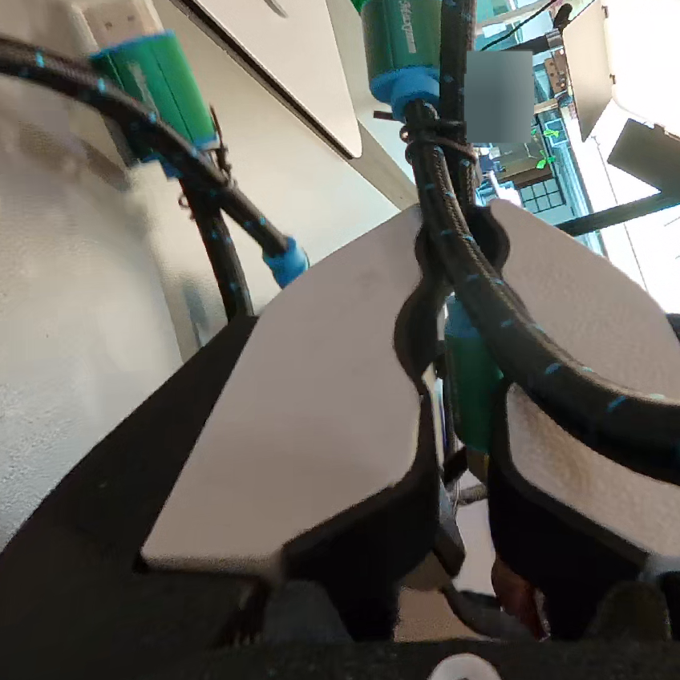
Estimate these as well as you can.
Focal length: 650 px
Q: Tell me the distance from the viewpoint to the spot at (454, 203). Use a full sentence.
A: The depth of the spot at (454, 203) is 10.5 cm.
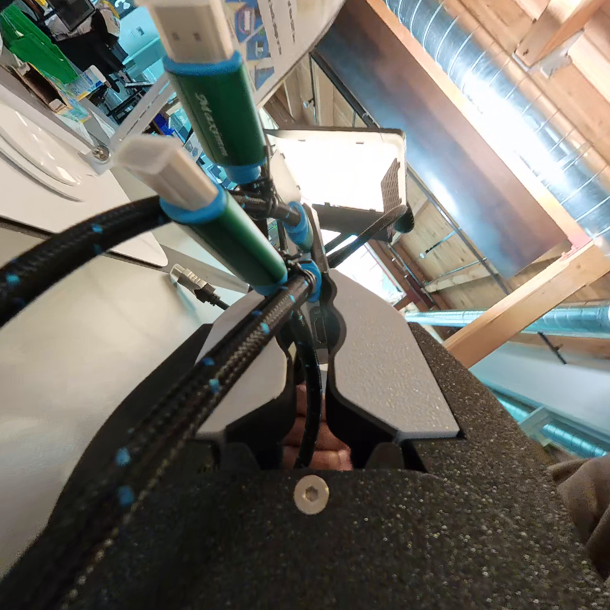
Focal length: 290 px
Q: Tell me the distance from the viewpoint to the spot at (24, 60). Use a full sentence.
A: The depth of the spot at (24, 60) is 137.4 cm.
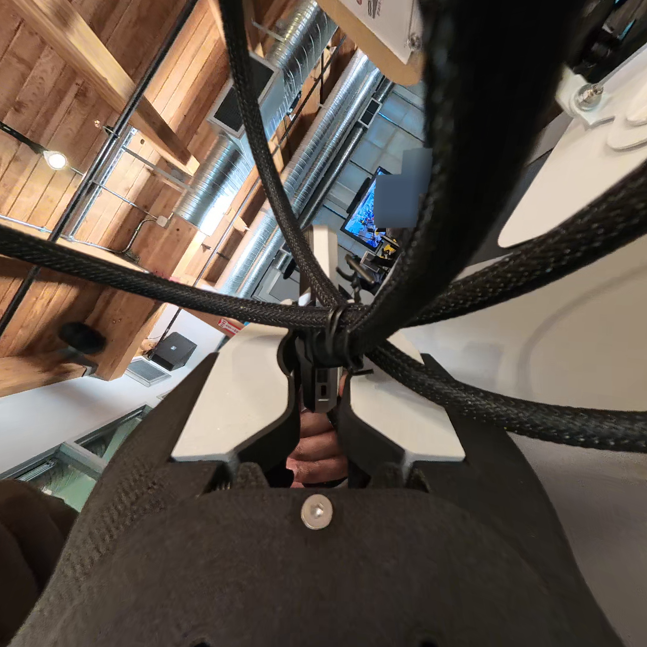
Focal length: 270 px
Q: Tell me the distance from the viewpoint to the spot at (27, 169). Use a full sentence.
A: The depth of the spot at (27, 169) is 185.6 cm.
